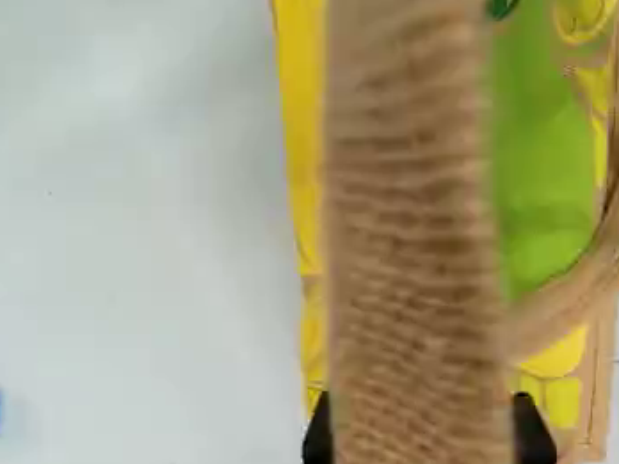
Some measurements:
the spot at pixel (109, 392) distance from viewpoint ... 390 millimetres
the spot at pixel (168, 287) depth ... 370 millimetres
range the spot at pixel (22, 118) to the spot at pixel (9, 48) ... 49 millimetres
Euclidean distance the spot at pixel (72, 352) to the spot at pixel (168, 287) ... 104 millimetres
the spot at pixel (63, 384) depth estimate ... 401 millimetres
Distance (the spot at pixel (63, 384), the spot at pixel (109, 392)) ... 40 millimetres
